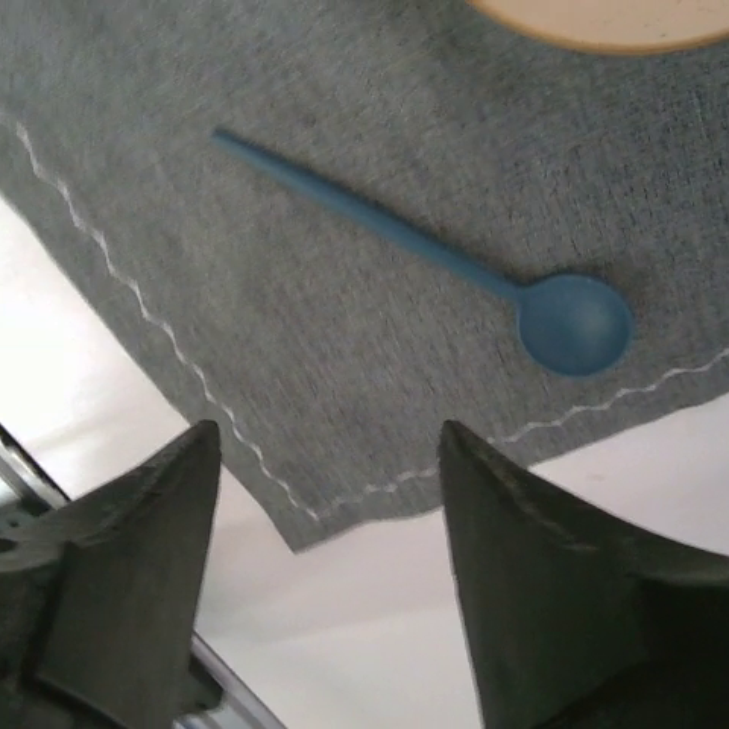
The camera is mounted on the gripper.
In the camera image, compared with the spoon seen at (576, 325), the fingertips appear lower.
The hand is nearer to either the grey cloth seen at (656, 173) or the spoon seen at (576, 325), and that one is the spoon.
